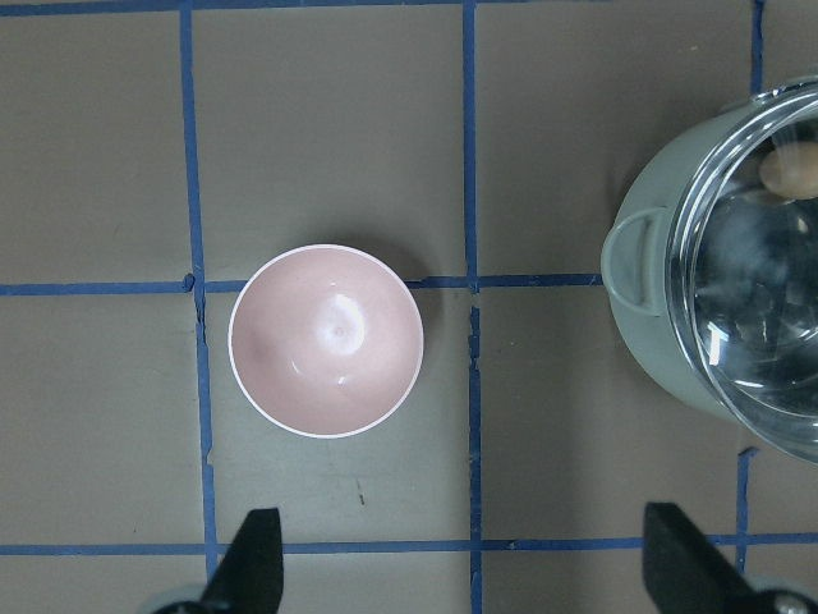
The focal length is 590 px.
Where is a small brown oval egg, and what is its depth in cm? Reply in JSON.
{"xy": [787, 172], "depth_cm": 43.7}
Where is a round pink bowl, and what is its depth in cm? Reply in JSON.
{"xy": [325, 338], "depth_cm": 51.5}
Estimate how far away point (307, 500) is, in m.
0.534
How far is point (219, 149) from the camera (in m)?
0.510
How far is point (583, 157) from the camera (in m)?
0.508
